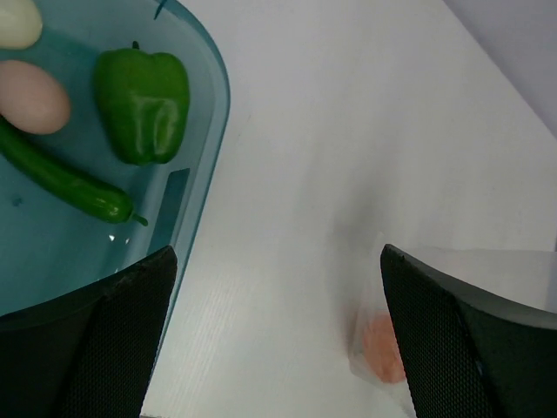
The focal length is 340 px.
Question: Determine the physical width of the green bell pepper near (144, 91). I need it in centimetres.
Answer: 7.2 cm

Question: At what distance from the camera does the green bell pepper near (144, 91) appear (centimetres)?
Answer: 26.1 cm

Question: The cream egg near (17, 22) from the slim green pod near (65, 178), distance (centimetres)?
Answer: 11.8 cm

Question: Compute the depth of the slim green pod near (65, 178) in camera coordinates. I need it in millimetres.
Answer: 269 mm

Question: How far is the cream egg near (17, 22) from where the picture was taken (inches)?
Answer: 9.9 in

